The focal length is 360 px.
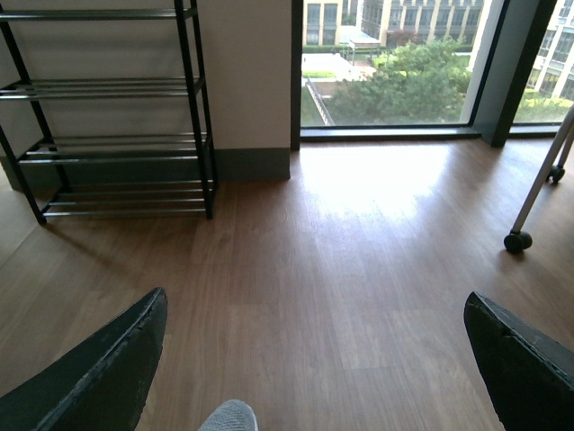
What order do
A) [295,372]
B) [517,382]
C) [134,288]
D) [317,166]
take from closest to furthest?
1. [517,382]
2. [295,372]
3. [134,288]
4. [317,166]

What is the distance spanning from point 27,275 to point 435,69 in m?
1.51

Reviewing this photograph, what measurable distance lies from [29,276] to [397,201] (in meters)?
1.02

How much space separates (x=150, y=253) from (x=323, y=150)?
2.747ft

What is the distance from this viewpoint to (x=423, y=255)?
0.92 metres

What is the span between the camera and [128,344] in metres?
0.08

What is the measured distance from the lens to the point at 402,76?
142.4cm

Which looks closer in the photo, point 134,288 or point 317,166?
point 134,288

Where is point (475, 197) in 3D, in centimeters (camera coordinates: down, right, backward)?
(-5.9, 61.5, -116.4)

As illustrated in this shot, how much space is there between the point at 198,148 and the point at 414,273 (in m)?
0.63

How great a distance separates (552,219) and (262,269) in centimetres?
88.5

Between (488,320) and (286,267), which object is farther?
(286,267)

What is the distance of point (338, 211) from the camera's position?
1084 mm

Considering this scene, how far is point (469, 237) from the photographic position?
0.98 metres

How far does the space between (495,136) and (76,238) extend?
5.014ft

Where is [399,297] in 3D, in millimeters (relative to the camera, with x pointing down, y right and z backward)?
(182, 249, -791)

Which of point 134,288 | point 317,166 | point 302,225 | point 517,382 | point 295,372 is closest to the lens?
point 517,382

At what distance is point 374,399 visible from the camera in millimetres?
596

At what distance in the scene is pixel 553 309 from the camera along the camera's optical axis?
2.519ft

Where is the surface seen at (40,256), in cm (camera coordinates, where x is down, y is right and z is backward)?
(10.3, -61.4, -88.2)

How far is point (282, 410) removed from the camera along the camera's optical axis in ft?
1.91

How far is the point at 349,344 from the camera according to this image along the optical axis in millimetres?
688

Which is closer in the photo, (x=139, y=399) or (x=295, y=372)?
(x=139, y=399)
